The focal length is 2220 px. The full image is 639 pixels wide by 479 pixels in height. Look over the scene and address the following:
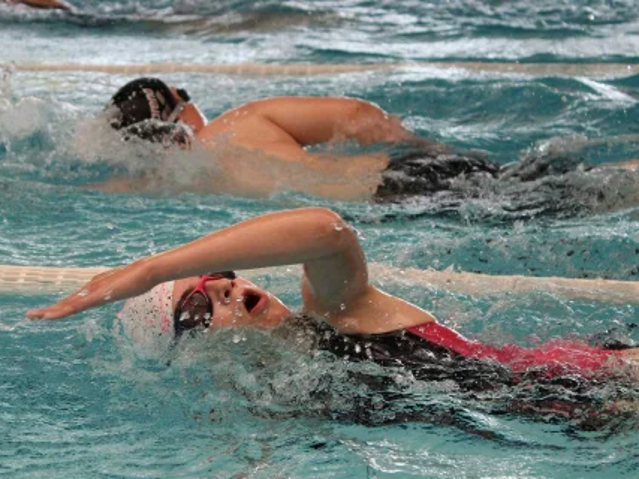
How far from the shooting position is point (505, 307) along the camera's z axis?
671 centimetres

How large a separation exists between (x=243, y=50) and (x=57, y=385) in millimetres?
9850

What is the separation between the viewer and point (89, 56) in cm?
1516

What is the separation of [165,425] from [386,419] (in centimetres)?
56

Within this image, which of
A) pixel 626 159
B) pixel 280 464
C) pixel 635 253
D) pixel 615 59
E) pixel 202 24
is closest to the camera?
pixel 280 464

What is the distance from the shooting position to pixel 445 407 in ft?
17.0

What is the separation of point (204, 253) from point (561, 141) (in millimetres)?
5355

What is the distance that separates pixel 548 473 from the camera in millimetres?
4876

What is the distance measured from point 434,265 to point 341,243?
2.62 metres

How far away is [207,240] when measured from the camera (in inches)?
187

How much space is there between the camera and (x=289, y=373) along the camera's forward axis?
541 cm

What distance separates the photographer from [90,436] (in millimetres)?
5320

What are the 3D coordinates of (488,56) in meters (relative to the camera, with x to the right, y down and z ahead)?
(1.07, -1.16, 14.11)

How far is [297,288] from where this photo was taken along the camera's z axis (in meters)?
7.13

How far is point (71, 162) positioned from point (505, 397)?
4812 millimetres

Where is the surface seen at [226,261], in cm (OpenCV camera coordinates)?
(-20, 5, 469)

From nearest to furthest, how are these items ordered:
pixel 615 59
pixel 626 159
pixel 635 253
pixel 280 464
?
pixel 280 464
pixel 635 253
pixel 626 159
pixel 615 59

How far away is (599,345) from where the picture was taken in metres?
5.78

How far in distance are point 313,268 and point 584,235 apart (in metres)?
2.69

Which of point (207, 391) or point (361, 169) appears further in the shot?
point (361, 169)

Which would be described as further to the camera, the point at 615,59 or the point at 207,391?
the point at 615,59

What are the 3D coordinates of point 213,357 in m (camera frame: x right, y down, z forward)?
(-0.27, 0.29, 5.56)

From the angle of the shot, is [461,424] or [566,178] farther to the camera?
[566,178]
